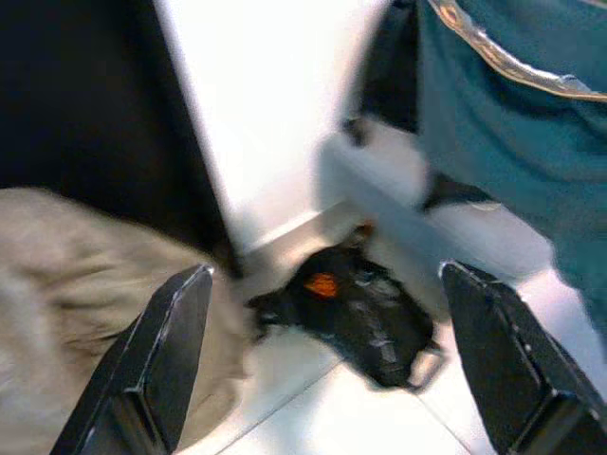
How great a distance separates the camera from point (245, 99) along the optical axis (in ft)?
2.442

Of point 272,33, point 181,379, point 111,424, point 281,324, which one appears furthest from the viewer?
point 281,324

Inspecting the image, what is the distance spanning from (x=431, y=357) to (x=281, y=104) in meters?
0.659

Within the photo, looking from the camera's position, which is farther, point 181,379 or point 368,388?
point 368,388

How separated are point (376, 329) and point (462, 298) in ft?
2.629

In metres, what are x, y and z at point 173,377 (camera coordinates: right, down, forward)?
(-0.028, 0.032, 0.080)

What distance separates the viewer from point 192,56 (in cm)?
64.1

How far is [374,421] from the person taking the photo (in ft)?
2.689

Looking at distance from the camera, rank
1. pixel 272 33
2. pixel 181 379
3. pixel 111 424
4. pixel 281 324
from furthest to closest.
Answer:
pixel 281 324 > pixel 272 33 > pixel 181 379 > pixel 111 424

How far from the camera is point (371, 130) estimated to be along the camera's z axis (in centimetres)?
87.6

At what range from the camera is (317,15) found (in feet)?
2.392

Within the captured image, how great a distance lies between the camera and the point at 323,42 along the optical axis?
2.535 ft

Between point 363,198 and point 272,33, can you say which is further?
point 363,198

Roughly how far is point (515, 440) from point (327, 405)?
840 mm

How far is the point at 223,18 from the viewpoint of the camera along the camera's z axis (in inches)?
24.90

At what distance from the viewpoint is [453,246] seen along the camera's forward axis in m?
0.756

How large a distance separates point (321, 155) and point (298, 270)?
0.287 meters

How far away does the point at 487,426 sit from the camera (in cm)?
8.5

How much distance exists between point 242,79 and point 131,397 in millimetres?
723

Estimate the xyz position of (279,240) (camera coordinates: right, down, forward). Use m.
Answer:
(-0.075, 0.037, 1.030)

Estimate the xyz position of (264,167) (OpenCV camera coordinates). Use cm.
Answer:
(-9.7, -13.2, 86.3)

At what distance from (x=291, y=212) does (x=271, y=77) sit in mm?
365
